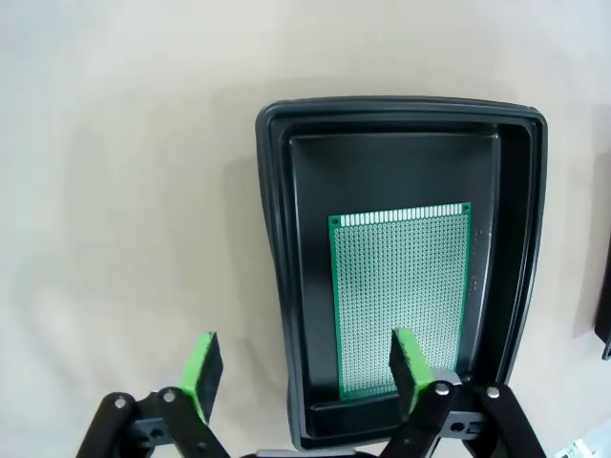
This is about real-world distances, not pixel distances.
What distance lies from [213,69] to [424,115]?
0.10 metres

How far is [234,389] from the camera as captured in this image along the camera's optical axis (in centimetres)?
19.3

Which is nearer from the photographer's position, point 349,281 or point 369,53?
point 369,53

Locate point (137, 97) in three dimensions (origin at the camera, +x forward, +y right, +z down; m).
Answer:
(0.144, -0.082, -0.066)

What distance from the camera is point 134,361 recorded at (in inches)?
7.17

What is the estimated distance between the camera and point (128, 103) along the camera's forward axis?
145mm

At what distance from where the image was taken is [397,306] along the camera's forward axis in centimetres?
18.8

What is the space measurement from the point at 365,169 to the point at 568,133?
0.15 meters

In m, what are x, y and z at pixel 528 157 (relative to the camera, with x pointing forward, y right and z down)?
(0.144, 0.111, -0.038)

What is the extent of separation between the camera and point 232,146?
0.513 feet

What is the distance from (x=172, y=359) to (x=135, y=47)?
0.17 m

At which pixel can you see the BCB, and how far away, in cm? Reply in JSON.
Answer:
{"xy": [401, 297], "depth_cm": 18.6}

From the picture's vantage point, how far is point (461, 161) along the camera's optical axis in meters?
0.17

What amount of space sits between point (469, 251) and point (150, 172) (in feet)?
0.58

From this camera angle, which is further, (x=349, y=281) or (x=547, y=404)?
(x=547, y=404)

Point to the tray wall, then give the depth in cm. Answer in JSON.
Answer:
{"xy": [272, 239], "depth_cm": 14.1}

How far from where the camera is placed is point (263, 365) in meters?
0.19

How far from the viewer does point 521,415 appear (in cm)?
7.7

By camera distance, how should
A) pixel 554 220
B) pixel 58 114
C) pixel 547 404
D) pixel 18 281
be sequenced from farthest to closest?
pixel 547 404 → pixel 554 220 → pixel 18 281 → pixel 58 114
